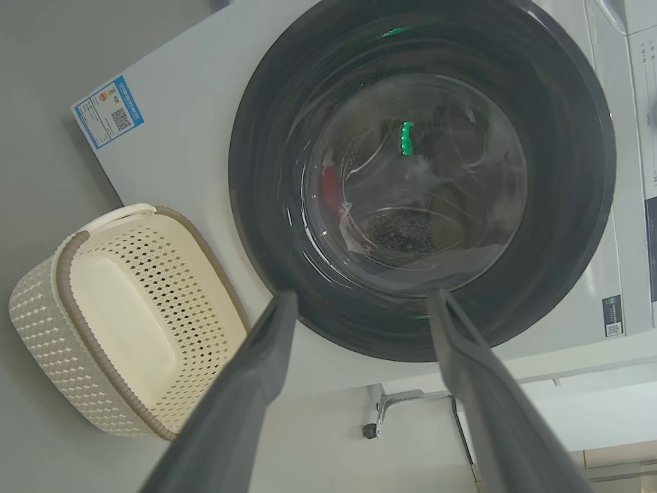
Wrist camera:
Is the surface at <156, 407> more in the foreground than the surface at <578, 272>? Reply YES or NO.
NO
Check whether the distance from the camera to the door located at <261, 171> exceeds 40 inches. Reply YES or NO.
NO
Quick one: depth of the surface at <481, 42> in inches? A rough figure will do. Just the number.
14
